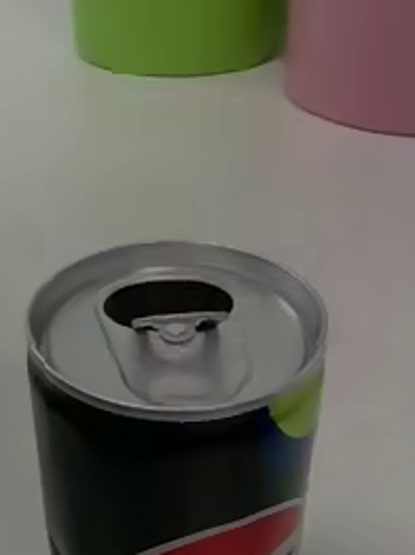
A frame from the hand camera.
I'm trying to tell which is farther from the camera, the surface at [286, 327] or the surface at [231, 85].
The surface at [231, 85]
I'm trying to tell which is farther from the camera, the can located at [181, 494] or the surface at [1, 348].
The surface at [1, 348]
I'm trying to tell which is farther from the camera, the surface at [354, 511] or the surface at [60, 361].
The surface at [354, 511]
I'm trying to tell which is farther from the camera, the surface at [145, 85] or the surface at [369, 301].
The surface at [145, 85]
